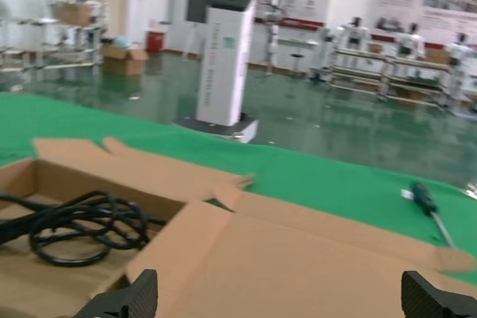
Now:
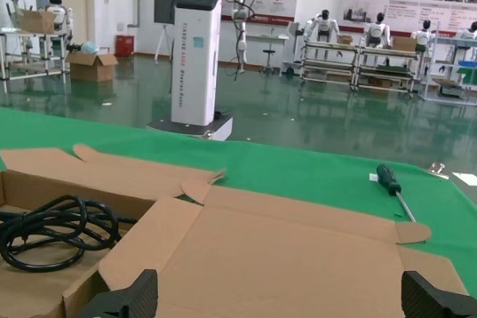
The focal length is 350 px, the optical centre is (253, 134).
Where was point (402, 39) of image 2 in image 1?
[435, 51]
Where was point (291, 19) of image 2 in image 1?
[322, 24]
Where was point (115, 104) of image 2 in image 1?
[141, 98]
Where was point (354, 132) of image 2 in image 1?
[379, 144]
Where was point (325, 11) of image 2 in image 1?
[357, 19]
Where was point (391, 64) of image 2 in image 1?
[422, 76]
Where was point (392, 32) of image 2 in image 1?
[425, 43]
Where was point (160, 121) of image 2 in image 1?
[185, 118]
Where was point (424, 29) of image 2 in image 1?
[458, 42]
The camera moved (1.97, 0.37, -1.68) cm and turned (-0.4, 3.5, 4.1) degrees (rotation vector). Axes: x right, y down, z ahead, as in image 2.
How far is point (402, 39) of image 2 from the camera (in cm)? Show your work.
Match in image 1: (435, 51)
Lens distortion: small
Without the rotation = (435, 51) rotated by (0.4, -3.5, -4.1) degrees = (403, 39)
Shift in x = 403 - 402 = 1 px, too small to triangulate
Depth by eye ~ 603.7 cm
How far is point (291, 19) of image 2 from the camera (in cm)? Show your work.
Match in image 1: (322, 24)
Lens distortion: small
Without the rotation = (322, 24) rotated by (0.4, -3.5, -4.1) degrees = (292, 18)
Shift in x = 292 - 291 = 1 px, too small to triangulate
Depth by eye ~ 659.3 cm
